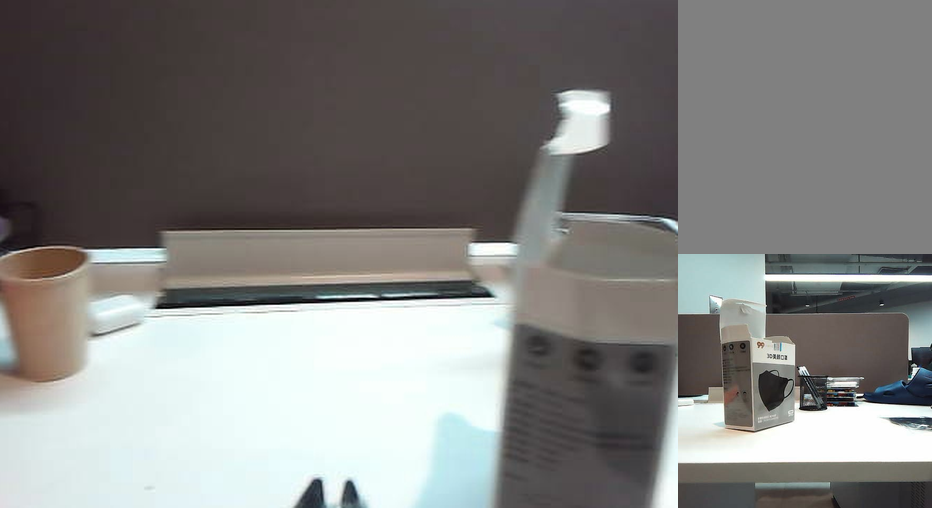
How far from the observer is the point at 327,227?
0.81 meters

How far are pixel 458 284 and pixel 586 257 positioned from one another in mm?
380

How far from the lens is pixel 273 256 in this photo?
2.533 feet

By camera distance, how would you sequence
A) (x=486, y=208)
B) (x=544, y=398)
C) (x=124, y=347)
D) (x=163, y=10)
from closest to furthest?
(x=544, y=398)
(x=124, y=347)
(x=163, y=10)
(x=486, y=208)

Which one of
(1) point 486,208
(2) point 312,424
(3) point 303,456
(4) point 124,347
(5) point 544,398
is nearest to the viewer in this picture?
(5) point 544,398

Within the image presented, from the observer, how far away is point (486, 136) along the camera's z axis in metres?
0.79

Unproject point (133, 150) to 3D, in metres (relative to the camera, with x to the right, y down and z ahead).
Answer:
(-0.230, -0.117, 0.747)

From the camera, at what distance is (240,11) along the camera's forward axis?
705 mm

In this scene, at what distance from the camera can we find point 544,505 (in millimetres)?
317

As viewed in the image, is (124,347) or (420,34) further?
(420,34)

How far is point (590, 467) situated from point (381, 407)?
231 mm

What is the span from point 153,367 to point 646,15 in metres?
0.68

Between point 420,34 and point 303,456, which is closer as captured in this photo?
point 303,456

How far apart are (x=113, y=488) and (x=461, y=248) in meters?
0.50

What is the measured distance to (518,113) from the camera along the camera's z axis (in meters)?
0.78

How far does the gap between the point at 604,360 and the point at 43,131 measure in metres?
0.65

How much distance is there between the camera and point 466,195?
814 millimetres

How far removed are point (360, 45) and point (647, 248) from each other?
0.46 m

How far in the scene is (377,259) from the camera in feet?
2.58

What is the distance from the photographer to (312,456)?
456 millimetres

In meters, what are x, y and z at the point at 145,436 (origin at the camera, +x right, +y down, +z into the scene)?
(-0.137, 0.131, 0.477)

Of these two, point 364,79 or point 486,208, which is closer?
point 364,79

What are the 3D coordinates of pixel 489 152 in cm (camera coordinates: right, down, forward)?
(19.0, -12.8, 79.6)
